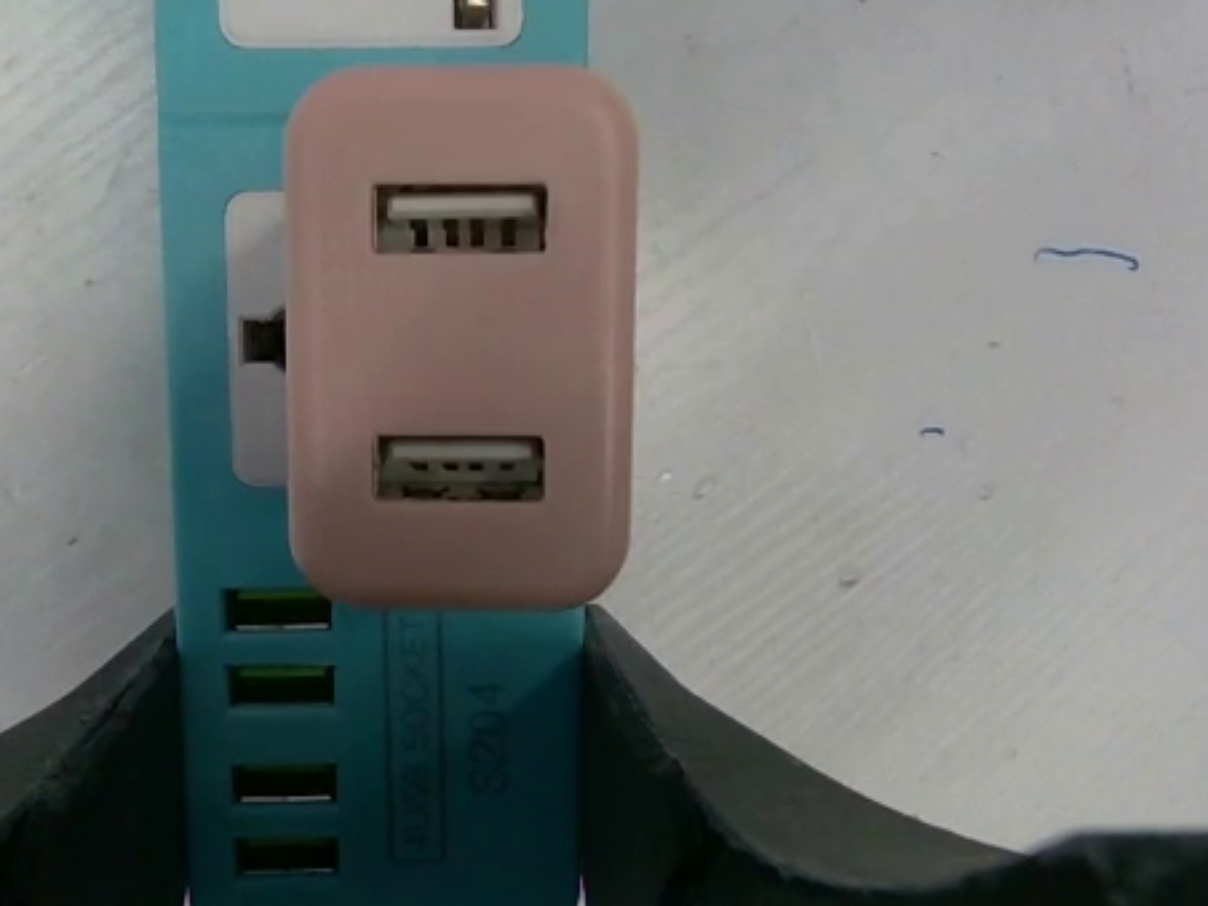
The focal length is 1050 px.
To fit around the pink USB plug at (x=463, y=199), the fingers should spread 0.026 m.
From where the picture was taken, the teal socket strip at (x=378, y=757) is about 0.123 m away.
The longest measurement of the pink USB plug at (x=463, y=199) is around 0.041 m.
